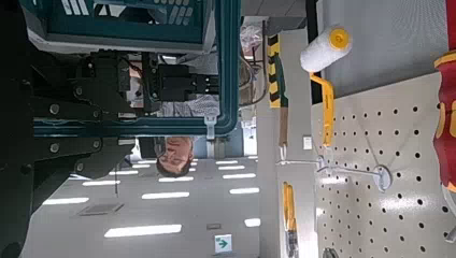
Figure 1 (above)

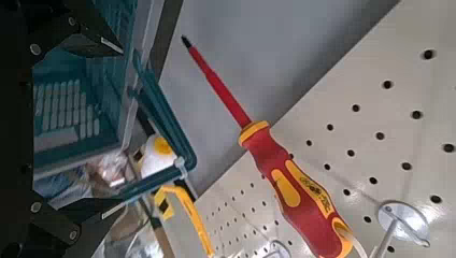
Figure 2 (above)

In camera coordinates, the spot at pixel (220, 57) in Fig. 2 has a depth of 34 centimeters.
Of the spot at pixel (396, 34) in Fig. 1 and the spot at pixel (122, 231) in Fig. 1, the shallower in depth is the spot at pixel (396, 34) in Fig. 1.
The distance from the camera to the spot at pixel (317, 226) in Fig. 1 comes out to 54 centimeters.
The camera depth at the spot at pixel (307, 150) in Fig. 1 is 200 centimeters.
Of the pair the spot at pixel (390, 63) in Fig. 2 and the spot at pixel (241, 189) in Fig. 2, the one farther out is the spot at pixel (241, 189) in Fig. 2.
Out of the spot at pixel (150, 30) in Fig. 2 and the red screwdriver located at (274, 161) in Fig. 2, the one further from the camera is the spot at pixel (150, 30) in Fig. 2.
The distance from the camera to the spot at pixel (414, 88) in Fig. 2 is 16 centimeters.
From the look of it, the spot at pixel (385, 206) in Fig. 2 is 20 centimeters from the camera.
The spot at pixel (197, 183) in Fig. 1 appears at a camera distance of 484 centimeters.
